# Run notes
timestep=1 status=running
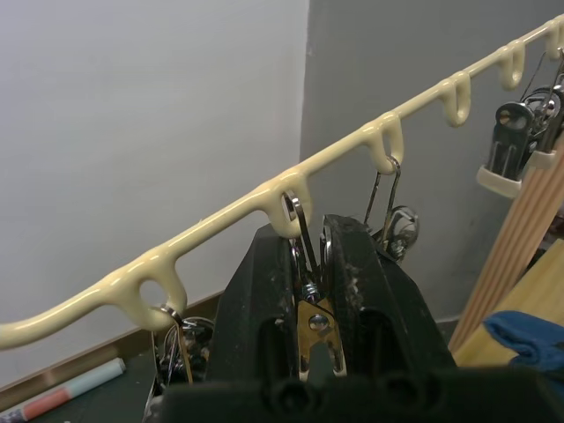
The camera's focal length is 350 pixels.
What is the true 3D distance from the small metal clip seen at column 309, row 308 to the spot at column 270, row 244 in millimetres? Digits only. 22
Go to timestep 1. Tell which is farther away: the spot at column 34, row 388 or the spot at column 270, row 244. spot at column 34, row 388
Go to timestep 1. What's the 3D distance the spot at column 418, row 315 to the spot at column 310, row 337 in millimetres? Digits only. 33
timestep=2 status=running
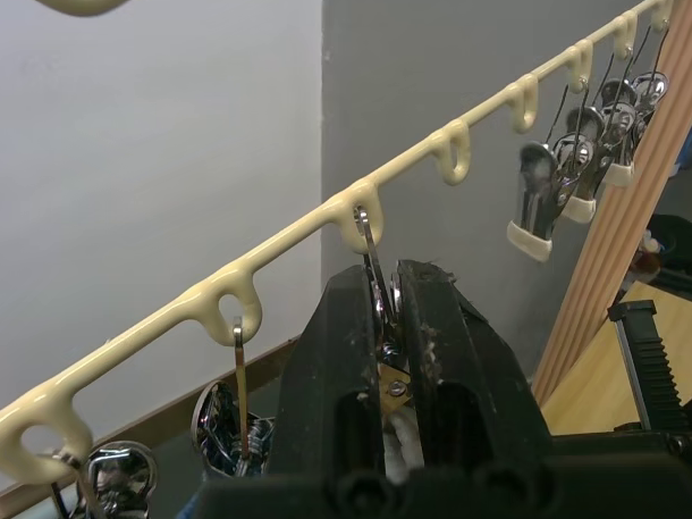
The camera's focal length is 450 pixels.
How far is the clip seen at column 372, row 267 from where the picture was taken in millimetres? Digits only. 102
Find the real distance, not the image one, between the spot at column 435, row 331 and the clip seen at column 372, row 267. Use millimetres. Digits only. 32
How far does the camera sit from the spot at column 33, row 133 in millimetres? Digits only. 623
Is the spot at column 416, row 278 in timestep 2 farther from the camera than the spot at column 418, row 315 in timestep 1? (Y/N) Y.
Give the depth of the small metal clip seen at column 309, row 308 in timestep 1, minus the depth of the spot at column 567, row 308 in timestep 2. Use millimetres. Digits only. -383
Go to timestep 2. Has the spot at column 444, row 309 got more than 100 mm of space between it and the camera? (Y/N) N.
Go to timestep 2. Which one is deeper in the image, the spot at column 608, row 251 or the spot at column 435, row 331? spot at column 608, row 251
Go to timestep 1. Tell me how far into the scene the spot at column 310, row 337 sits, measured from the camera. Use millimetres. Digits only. 88
